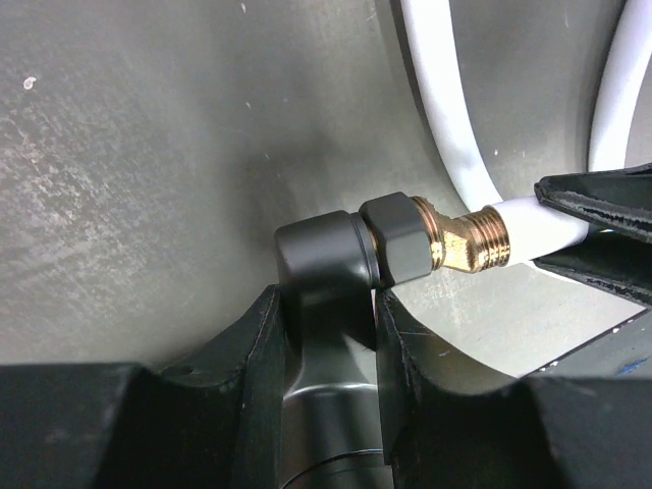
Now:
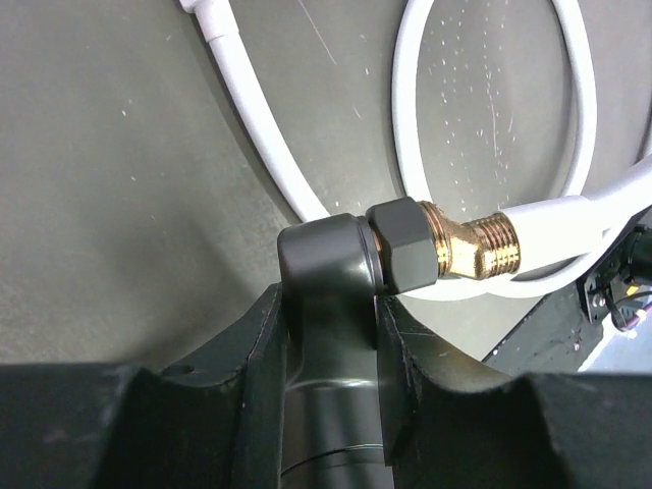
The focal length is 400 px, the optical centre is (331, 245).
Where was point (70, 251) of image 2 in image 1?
[170, 191]
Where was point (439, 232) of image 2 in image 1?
moved
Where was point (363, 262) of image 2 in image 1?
moved
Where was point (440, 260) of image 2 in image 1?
moved
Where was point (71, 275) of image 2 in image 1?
[171, 218]
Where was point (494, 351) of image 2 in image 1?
[614, 329]
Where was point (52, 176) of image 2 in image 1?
[149, 97]
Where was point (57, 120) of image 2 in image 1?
[156, 16]
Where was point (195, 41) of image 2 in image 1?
out of view
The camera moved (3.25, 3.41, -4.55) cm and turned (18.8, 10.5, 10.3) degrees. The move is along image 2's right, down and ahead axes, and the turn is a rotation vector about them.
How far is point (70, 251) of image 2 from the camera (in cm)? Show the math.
Same point in image 1: (170, 191)
Lens distortion: small
Without the rotation = (170, 191) rotated by (-18.8, -10.5, -10.3) degrees = (76, 366)
Disparity in y = 366 - 251 = 115 px
Pixels from centre = 366 - 245 = 121 px
Depth = (focal length * move down - pixels from centre * move ahead) / disparity = (400 * 3.41 - 121 * (-4.55)) / 115 = (1364 - (-550.55)) / 115 = 1914.55 / 115 = 16.6 cm
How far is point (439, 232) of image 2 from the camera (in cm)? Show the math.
Same point in image 1: it moved, so can't triangulate
Estimated depth ≈ 11.7 cm
